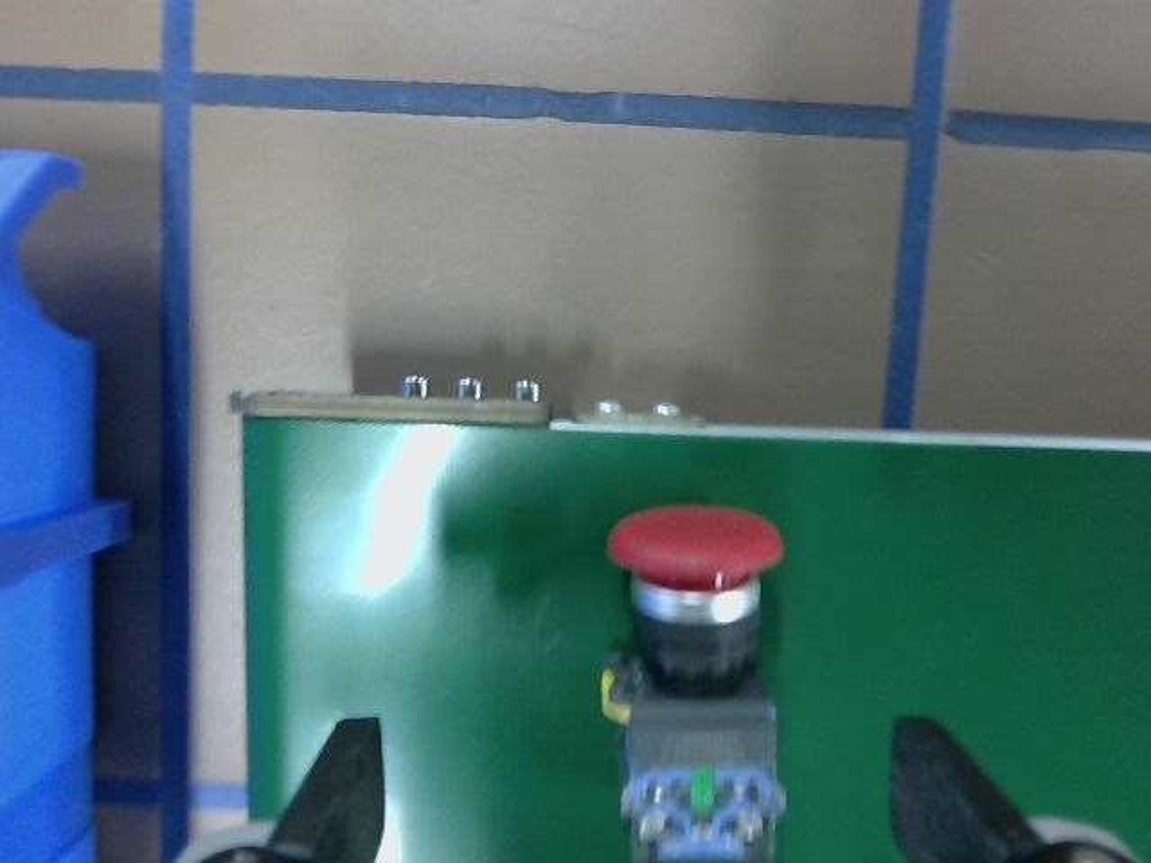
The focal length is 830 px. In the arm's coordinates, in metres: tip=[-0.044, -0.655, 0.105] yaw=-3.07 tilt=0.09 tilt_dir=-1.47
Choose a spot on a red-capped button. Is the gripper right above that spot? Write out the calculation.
Red-capped button: at (677, 547)
Where the gripper would land: (631, 651)
Error right in the image ≈ 0.011 m
Error up in the image ≈ 0.028 m
Image right, in the arm's axes = (cos(yaw), sin(yaw)) = (cos(-3.07), sin(-3.07)) = (-0.997, -0.072)
Image up, in the arm's axes = (-sin(yaw), cos(yaw)) = (0.072, -0.997)
Move = error right × image right + error up × image up = 0.011 × (-0.997, -0.072) + 0.028 × (0.072, -0.997) = (-0.009, -0.029) m
Target = tip + move = (-0.044, -0.655) + (-0.009, -0.029) = (-0.053, -0.684) m
Distance to move = √((-0.009)² + (-0.029)²) = 0.030 m
Lined up (within 0.02 m)? 0.030 ≥ 0.02, so no
